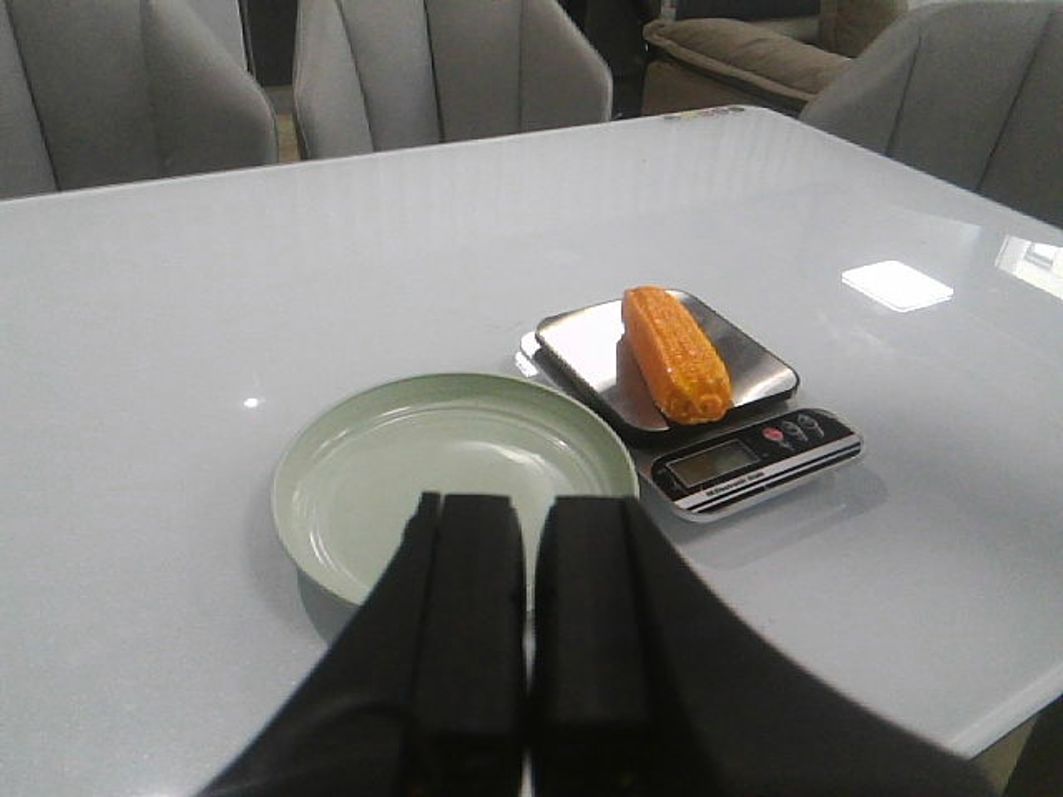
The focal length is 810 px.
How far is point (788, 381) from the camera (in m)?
0.527
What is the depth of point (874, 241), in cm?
80.3
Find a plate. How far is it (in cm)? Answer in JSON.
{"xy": [440, 432], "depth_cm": 51.2}
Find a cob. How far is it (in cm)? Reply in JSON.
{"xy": [685, 372], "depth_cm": 46.5}
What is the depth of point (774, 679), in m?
0.073
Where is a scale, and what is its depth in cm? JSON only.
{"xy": [733, 464], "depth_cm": 47.7}
